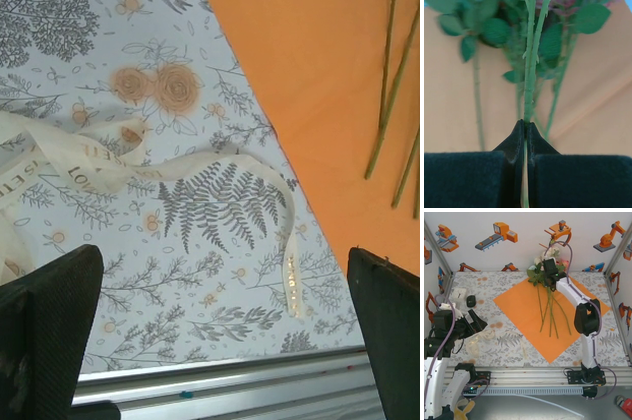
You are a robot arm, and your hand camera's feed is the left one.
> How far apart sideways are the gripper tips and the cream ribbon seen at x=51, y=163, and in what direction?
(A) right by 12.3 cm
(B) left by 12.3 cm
(B) left by 12.3 cm
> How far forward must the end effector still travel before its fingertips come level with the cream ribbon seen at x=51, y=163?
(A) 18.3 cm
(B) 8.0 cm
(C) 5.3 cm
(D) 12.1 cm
(D) 12.1 cm
